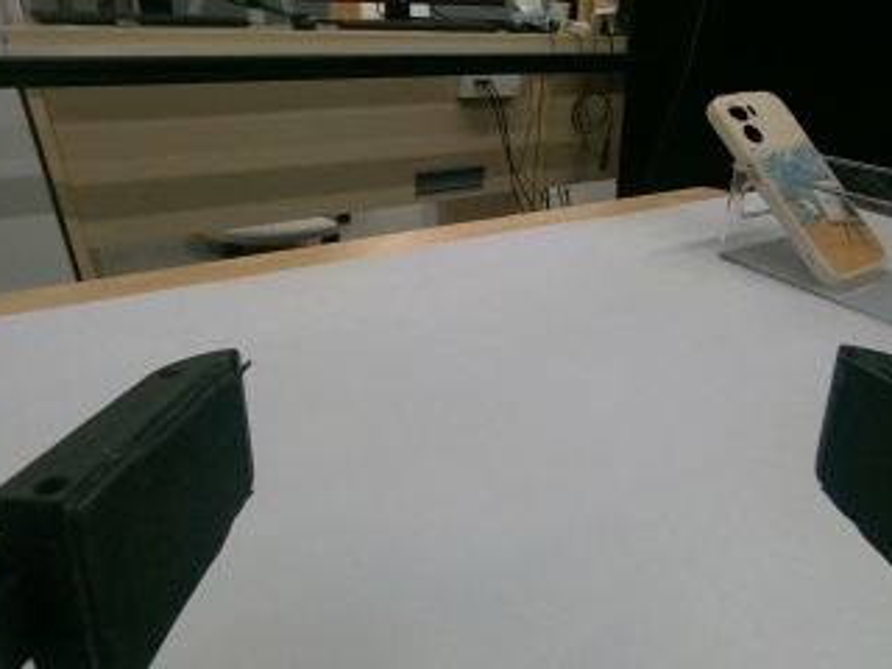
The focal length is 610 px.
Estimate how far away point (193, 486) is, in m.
0.07
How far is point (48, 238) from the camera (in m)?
1.24
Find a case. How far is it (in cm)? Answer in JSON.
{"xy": [801, 188], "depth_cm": 44.6}
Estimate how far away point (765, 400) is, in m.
0.30
